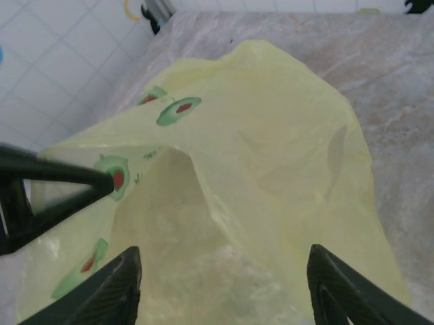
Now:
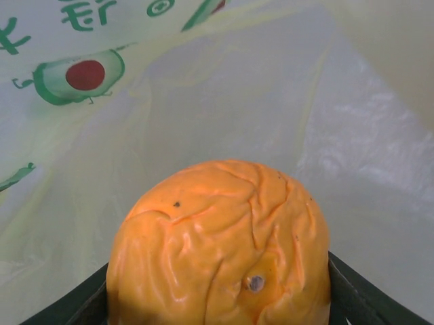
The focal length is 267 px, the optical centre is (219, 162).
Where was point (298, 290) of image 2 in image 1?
moved
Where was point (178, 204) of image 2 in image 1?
moved
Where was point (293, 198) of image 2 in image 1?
moved
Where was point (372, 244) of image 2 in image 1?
out of view
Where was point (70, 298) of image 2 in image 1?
on the gripper
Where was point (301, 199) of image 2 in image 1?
moved
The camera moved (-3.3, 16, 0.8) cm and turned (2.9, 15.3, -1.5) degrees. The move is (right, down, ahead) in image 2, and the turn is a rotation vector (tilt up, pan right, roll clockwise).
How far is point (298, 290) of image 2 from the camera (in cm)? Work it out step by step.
Same point in image 1: it moved, so can't triangulate
Depth ~ 6.6 cm
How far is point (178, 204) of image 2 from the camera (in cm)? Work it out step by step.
Same point in image 1: it moved, so can't triangulate
Depth ~ 7.4 cm
